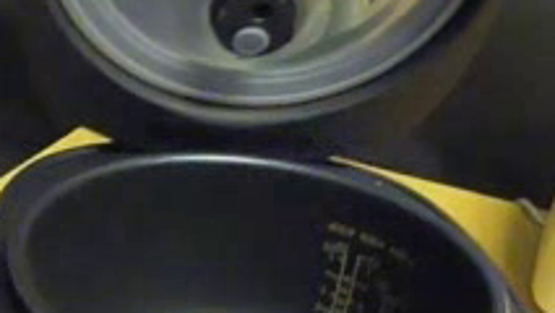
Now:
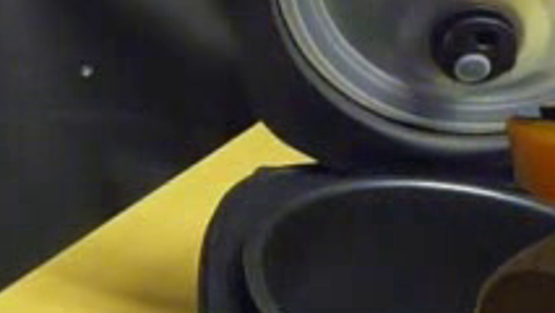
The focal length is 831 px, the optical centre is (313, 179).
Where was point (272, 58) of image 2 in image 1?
[50, 39]
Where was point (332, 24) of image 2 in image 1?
[108, 4]
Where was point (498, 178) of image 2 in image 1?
[292, 150]
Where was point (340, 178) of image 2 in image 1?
[125, 156]
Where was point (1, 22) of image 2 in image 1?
out of view
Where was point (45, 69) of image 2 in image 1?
out of view
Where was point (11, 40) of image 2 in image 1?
out of view
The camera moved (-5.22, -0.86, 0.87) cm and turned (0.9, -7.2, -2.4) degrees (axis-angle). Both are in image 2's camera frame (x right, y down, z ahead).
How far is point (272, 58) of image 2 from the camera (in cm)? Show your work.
Match in image 1: (50, 39)
Lens distortion: too large to triangulate
Depth by eye: about 36.7 cm
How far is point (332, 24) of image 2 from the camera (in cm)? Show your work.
Match in image 1: (108, 4)
Lens distortion: too large to triangulate
Depth by eye: about 37.5 cm
